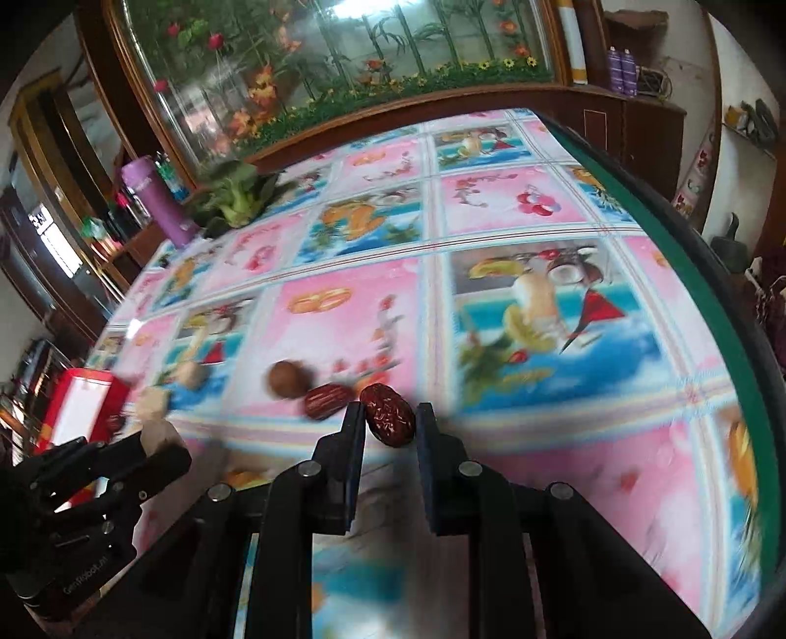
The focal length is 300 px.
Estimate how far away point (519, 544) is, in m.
0.048
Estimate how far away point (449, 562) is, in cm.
9.7
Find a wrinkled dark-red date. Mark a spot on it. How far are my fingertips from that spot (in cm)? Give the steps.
Where the fingertips would meet: pixel (391, 415), depth ≈ 12.9 cm
Wrinkled dark-red date: pixel (388, 416), depth ≈ 11.9 cm
Ahead = object depth − fingertip depth = 11.9 − 12.9 = -1.0 cm
Right of the fingertips ≈ -0.1 cm
Down from the fingertips ≈ -0.3 cm
Total distance = √(ahead² + right² + down²) = √((-1.0)² + (-0.1)² + (-0.3)²) = 1.0 cm
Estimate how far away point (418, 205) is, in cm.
27.9
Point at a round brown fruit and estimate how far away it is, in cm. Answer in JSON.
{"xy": [290, 377], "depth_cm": 16.3}
